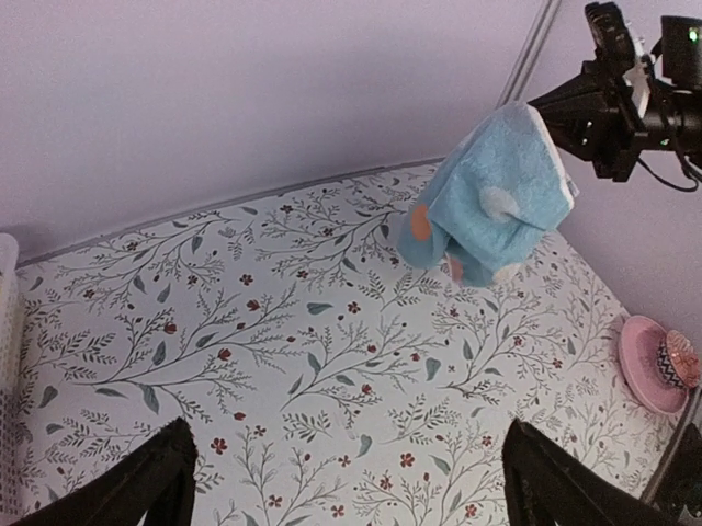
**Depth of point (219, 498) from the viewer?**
around 11.7 inches

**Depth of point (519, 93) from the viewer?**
around 28.2 inches

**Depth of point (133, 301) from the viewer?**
around 16.1 inches

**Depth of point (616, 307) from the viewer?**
around 23.0 inches

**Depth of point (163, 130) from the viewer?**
around 16.6 inches

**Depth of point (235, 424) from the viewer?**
around 13.8 inches

